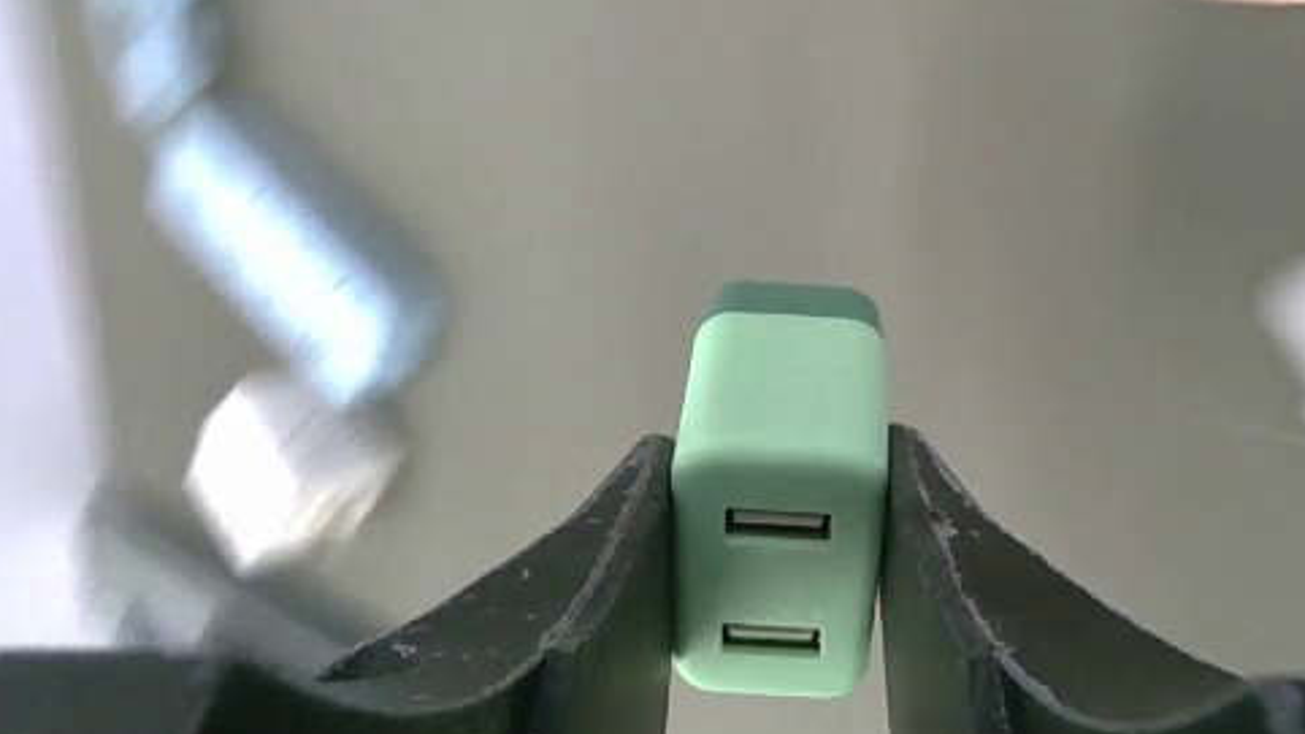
1. Is the green USB adapter more than 1 centimetre wide, edge to edge?
yes
